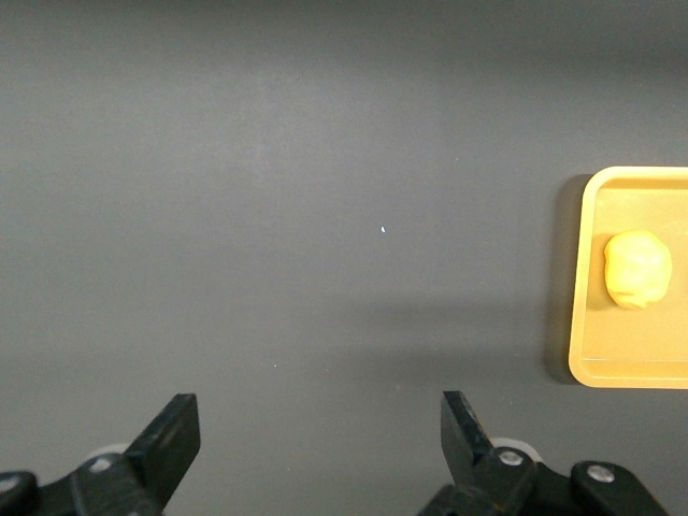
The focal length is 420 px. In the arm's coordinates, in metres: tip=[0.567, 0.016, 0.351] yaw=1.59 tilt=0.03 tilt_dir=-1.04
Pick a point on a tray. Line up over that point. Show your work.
Tray: pixel (579, 270)
Going straight down, the gripper lands at: (346, 283)
Offset right in the picture ≈ 0.277 m
Offset up in the picture ≈ 0.014 m
Picture right, in the arm's axes = (cos(yaw), sin(yaw)) = (cos(1.59), sin(1.59)) = (-0.019, 1.000)
Picture up, in the arm's axes = (-sin(yaw), cos(yaw)) = (-1.000, -0.019)
Move = offset right · picture right + offset up · picture up = 0.277 · (-0.019, 1.000) + 0.014 · (-1.000, -0.019) = (-0.019, 0.277) m
New position = tip + move = (0.567, 0.016) + (-0.019, 0.277) = (0.548, 0.293) m
Distance to move = √((-0.019)² + 0.277²) = 0.278 m
Already lined up (within 0.02 m)? 0.278 ≥ 0.02, so no
